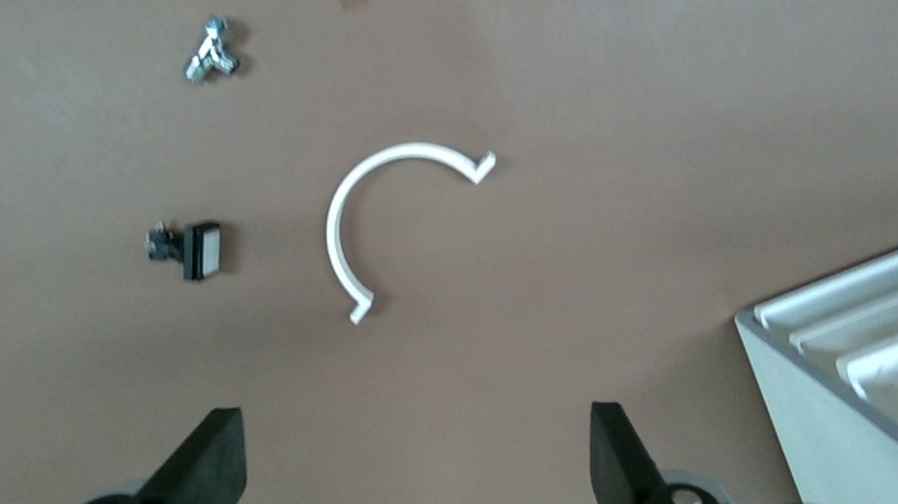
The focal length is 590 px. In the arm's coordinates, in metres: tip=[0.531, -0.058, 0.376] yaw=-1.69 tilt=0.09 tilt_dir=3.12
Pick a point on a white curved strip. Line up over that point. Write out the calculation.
White curved strip: pixel (474, 170)
Spot straight below the gripper: (442, 187)
Error right in the image ≈ 0.029 m
Error up in the image ≈ 0.018 m
Image right, in the arm's axes = (cos(yaw), sin(yaw)) = (cos(-1.69), sin(-1.69)) = (-0.119, -0.993)
Image up, in the arm's axes = (-sin(yaw), cos(yaw)) = (0.993, -0.119)
Move = error right × image right + error up × image up = 0.029 × (-0.119, -0.993) + 0.018 × (0.993, -0.119) = (0.014, -0.031) m
Target = tip + move = (0.531, -0.058) + (0.014, -0.031) = (0.545, -0.089) m
Distance to move = √(0.014² + (-0.031)²) = 0.034 m
Lined up to begin with (within 0.02 m)? 0.034 ≥ 0.02, so no
